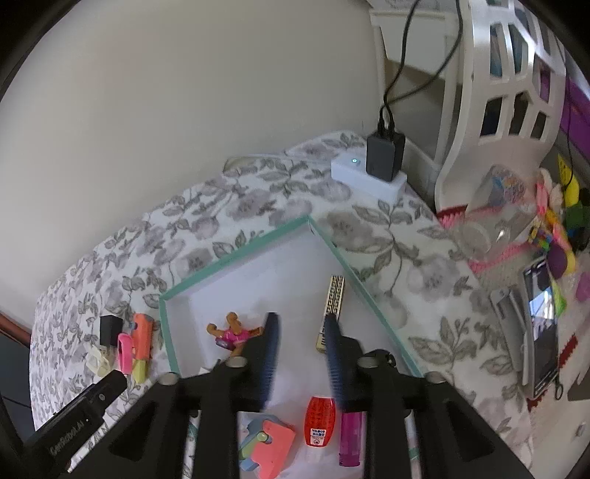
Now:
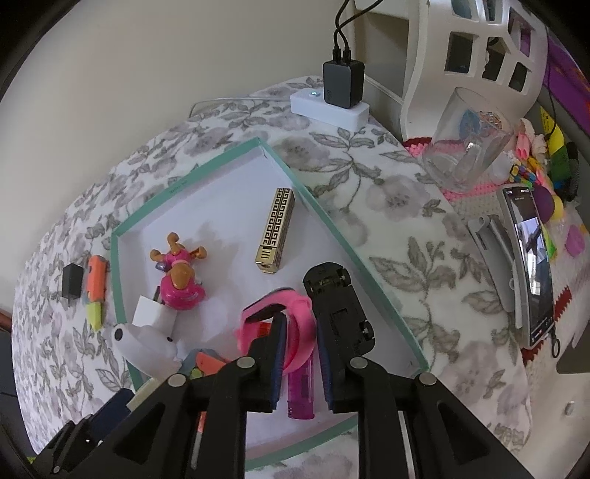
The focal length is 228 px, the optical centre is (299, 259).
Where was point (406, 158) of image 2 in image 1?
[440, 234]
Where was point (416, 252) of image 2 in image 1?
[446, 330]
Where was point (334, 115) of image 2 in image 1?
[375, 187]
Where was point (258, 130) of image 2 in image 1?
[301, 198]
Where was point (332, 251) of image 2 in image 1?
[378, 334]
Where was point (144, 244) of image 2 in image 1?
[194, 310]
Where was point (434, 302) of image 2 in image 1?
[457, 371]
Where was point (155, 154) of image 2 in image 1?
[193, 210]
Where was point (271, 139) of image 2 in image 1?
[316, 211]
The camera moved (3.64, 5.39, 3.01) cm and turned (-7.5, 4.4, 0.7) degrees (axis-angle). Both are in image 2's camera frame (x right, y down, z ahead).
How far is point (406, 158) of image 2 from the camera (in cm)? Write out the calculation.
Same point in image 1: (440, 234)
Lens distortion: too large to triangulate
Depth ~ 23.8 cm
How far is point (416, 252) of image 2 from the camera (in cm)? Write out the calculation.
Same point in image 1: (446, 330)
Lens distortion: too large to triangulate
Depth ~ 19.1 cm
